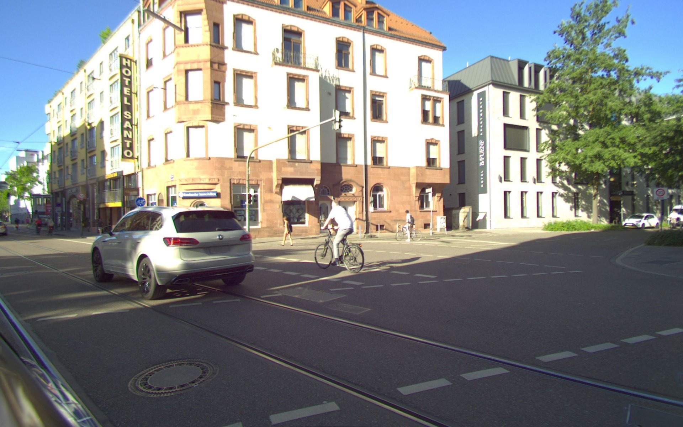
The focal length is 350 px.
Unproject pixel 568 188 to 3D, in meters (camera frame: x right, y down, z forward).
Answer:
(24.71, -2.51, 37.81)

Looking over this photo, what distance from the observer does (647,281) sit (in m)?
8.23

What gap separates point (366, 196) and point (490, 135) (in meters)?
14.6

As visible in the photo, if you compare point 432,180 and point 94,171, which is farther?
point 94,171

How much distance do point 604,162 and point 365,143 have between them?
21257 mm

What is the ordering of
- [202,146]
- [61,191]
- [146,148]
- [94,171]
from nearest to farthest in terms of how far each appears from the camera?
[202,146]
[146,148]
[94,171]
[61,191]

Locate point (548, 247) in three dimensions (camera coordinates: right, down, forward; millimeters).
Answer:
(10850, 1720, 18135)

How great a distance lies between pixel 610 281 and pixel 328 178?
1962 centimetres

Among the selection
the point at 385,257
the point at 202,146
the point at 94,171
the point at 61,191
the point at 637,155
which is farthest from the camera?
the point at 61,191

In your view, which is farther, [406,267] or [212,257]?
[406,267]

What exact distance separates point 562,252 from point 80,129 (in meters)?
45.7

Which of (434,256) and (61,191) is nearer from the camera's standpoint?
(434,256)

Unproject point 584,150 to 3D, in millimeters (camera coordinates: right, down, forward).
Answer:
(22248, -5389, 31762)

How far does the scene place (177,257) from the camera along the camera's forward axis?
5.45 metres

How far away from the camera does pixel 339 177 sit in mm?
26519

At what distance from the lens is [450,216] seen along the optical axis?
1338 inches

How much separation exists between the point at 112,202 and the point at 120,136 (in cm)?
561

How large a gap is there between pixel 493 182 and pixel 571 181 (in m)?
11.7

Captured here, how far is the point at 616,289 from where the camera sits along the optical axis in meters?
7.28

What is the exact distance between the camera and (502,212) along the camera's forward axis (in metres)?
33.5

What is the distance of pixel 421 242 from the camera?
21.9 meters

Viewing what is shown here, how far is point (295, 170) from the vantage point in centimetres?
2420

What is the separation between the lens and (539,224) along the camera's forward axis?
117ft
